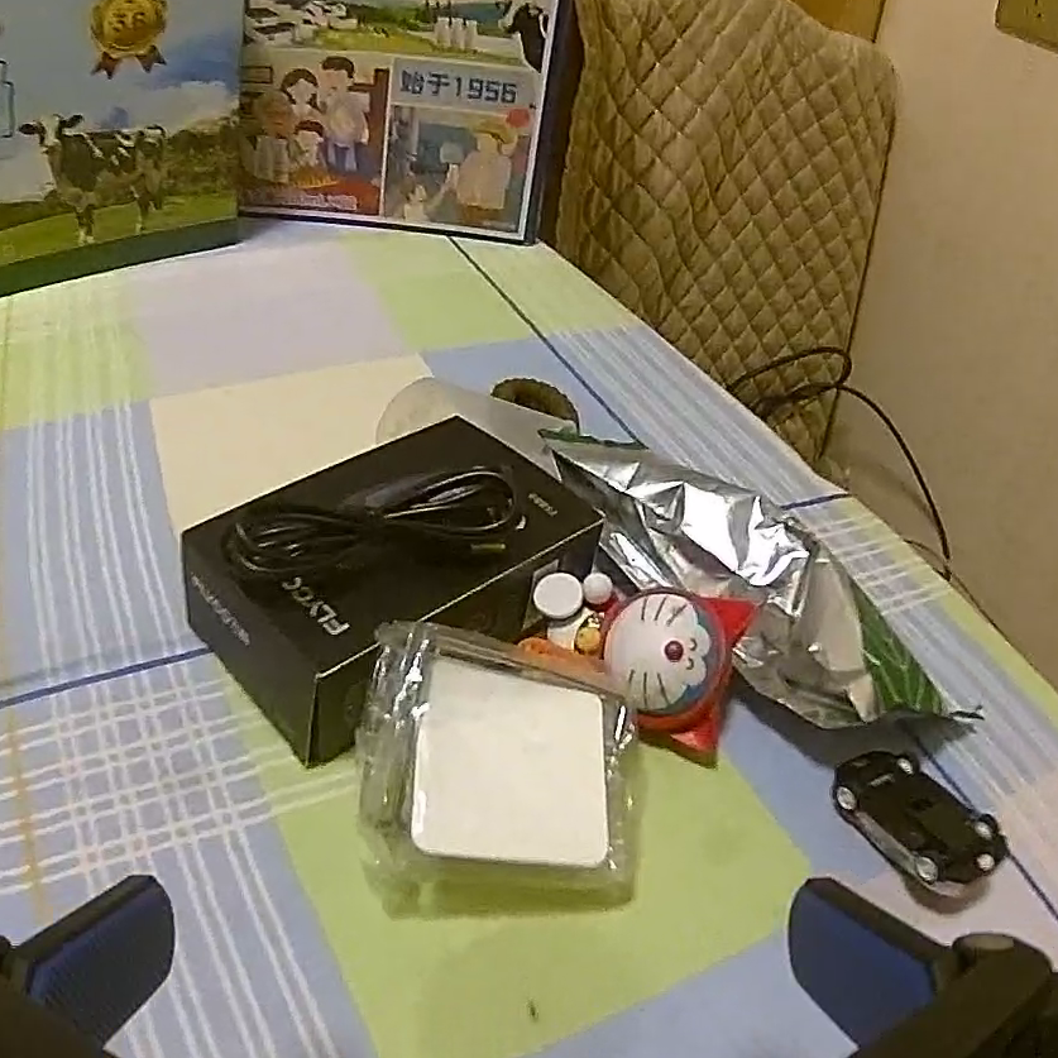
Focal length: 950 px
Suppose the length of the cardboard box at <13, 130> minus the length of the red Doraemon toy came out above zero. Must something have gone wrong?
no
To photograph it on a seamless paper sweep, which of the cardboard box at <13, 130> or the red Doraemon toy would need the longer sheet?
the cardboard box
